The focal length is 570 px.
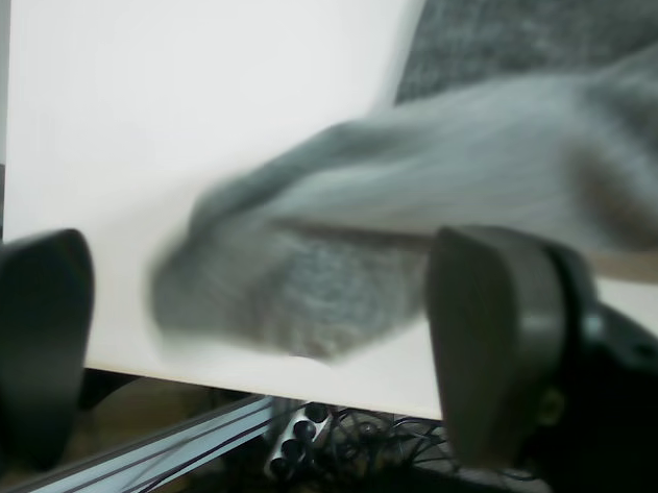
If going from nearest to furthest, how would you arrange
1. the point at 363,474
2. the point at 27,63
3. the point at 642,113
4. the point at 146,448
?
the point at 642,113, the point at 27,63, the point at 146,448, the point at 363,474

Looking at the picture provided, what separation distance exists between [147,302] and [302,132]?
10.7 centimetres

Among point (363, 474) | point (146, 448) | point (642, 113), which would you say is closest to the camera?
point (642, 113)

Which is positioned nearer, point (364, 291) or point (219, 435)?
point (364, 291)

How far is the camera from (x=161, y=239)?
0.261 meters

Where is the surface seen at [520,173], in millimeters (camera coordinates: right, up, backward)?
(64, 24, -203)

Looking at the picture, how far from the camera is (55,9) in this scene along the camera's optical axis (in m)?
0.283

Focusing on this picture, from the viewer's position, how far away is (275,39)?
0.811 feet

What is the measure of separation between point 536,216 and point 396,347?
0.068 metres

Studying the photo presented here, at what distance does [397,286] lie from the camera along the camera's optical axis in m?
0.219

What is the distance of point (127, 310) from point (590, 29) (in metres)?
0.217

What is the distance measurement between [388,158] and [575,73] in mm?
66

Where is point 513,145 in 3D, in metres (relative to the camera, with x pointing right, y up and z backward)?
(0.062, 0.034, -0.204)

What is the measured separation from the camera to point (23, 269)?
83 millimetres

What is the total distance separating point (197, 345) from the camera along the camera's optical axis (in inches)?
9.93

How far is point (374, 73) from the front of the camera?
0.229 m

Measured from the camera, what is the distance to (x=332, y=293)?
8.87 inches

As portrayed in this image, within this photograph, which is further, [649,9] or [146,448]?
[146,448]

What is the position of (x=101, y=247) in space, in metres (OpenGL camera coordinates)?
(-0.112, -0.001, -0.270)

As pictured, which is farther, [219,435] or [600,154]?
[219,435]

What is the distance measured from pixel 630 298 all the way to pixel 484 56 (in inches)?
3.76

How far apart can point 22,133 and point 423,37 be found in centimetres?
20.4

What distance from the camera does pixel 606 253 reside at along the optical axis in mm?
193
